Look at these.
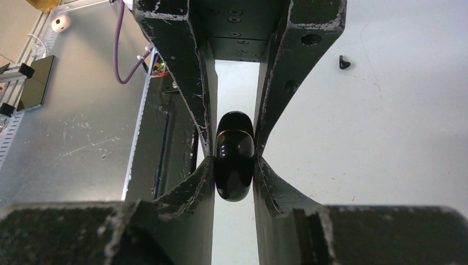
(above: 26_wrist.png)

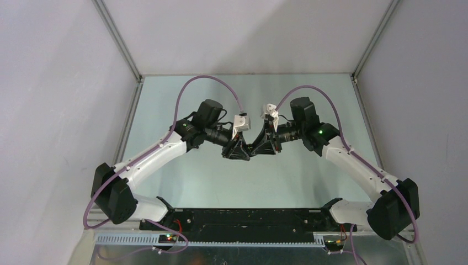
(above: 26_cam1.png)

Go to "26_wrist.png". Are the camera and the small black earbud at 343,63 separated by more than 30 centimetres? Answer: yes
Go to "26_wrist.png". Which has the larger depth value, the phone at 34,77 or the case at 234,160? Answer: phone
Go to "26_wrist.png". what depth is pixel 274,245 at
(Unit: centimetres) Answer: 6.6
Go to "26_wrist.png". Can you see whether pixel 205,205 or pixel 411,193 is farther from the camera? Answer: pixel 411,193
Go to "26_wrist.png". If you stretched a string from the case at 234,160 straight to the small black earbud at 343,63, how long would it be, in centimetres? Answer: 36.3
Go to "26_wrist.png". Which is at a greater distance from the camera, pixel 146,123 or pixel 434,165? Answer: pixel 146,123
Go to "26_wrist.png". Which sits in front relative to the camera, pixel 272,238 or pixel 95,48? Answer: pixel 272,238
